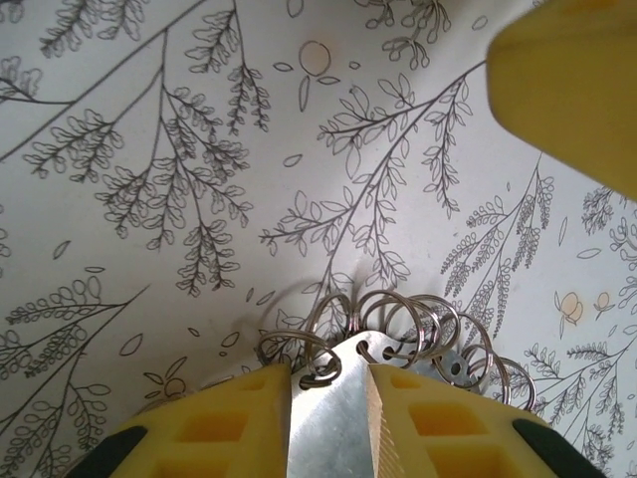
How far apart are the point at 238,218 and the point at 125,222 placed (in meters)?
0.026

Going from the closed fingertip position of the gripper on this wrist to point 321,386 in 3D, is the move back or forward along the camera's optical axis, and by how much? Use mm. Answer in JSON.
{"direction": "forward", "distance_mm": 20}

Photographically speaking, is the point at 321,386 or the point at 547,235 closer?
the point at 321,386

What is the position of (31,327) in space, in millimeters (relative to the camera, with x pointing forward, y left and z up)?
(85, 65, -19)

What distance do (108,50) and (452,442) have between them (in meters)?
0.103

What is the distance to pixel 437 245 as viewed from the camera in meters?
0.125

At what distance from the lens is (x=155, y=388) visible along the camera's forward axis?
9.6 centimetres

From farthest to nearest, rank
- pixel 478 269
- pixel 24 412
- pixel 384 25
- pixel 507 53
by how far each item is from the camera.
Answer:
pixel 478 269, pixel 384 25, pixel 24 412, pixel 507 53

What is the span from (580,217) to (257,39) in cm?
13.4

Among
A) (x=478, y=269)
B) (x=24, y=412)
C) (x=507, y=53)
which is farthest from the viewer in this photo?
(x=478, y=269)

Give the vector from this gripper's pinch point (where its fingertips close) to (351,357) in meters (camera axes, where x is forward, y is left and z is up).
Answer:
(0.023, -0.007, -0.001)

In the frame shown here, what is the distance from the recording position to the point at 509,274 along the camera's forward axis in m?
0.138

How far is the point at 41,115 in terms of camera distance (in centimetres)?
8.2

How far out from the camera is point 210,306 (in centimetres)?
9.9

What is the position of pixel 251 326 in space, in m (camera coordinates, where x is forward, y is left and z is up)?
(0.104, 0.019, -0.023)

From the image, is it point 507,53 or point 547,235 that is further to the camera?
point 547,235

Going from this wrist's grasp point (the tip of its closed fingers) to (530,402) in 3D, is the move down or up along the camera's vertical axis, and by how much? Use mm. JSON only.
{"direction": "down", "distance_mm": 28}

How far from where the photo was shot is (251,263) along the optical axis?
102 mm

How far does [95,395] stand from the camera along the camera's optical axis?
0.300ft

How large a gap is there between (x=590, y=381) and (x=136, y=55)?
20.0 centimetres

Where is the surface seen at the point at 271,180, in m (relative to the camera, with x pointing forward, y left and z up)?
(0.102, 0.013, 0.015)

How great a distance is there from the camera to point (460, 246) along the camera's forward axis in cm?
12.8

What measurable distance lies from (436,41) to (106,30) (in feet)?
0.294

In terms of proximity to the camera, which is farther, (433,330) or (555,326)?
(555,326)

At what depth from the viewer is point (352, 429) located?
119 mm

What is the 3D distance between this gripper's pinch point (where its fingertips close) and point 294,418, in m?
0.027

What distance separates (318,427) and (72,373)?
0.067 meters
